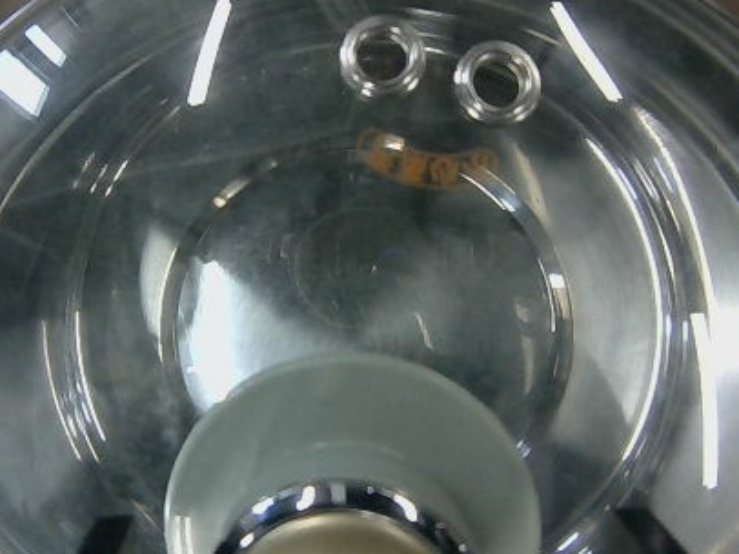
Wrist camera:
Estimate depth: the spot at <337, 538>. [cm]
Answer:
13.5 centimeters
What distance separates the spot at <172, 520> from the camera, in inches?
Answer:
6.0 inches
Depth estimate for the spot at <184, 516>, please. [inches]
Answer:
6.0 inches
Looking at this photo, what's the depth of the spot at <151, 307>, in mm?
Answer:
275 millimeters
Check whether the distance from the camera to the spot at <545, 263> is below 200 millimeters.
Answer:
No
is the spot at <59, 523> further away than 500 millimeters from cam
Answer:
No
